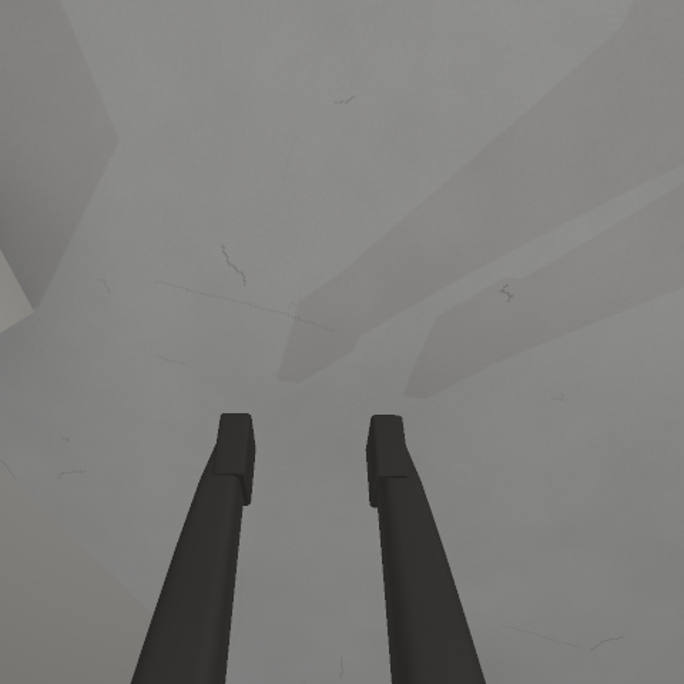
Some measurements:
(1) How far off are the gripper fingertips from the spot at pixel column 170, row 376, in centimetres? Leave out the unit.
Solution: 4.5
(2) Euclidean distance, fingertips → the spot at pixel column 309, row 339, in centimetres? Leave out the unit.
Solution: 2.5
(3) How far forward is the spot at pixel column 160, row 470, measured from the fingertips along where the gripper points, in centimetres? Leave out the unit.
Solution: 0.6
(4) Figure out whether the spot at pixel column 160, row 470 lies left or right of the hand.
Solution: left
